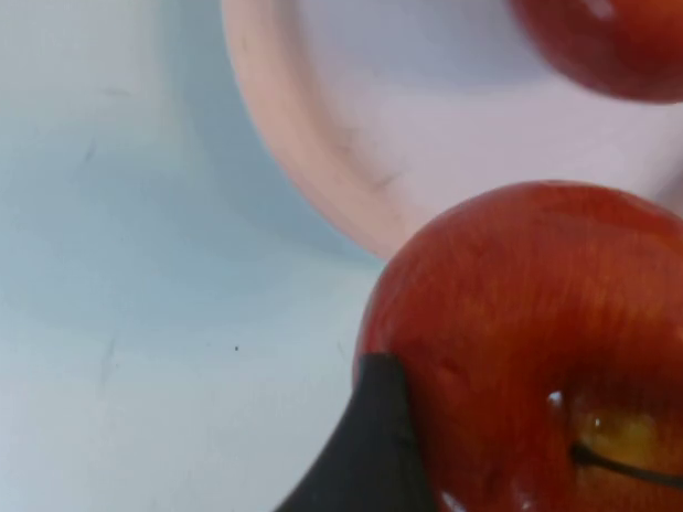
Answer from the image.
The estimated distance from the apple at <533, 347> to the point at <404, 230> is 0.139 meters.
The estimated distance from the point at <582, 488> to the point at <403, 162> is 0.154 meters.
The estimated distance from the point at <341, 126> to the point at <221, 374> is 0.108 meters.
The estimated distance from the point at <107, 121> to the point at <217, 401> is 0.115 meters.
